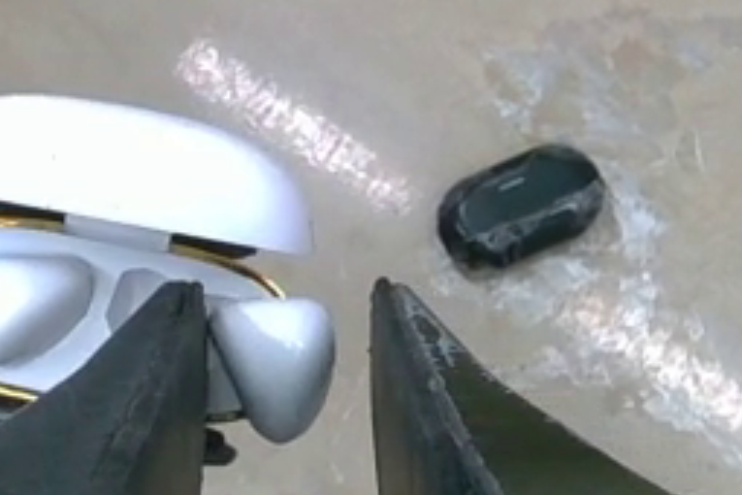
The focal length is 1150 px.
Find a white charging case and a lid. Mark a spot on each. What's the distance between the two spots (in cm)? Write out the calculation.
White charging case: at (13, 298), depth ≈ 14.7 cm
Lid: at (114, 164), depth ≈ 14.1 cm
Gap across the image ≈ 2.2 cm
Depth gap = 14.7 - 14.1 = 0.6 cm
Total distance = sqrt(gap across the image^2 + depth gap^2) = sqrt(2.2^2 + 0.6^2) = 2.3 cm
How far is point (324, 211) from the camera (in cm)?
48.5
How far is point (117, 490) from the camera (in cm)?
8.0
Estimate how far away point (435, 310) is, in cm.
46.5
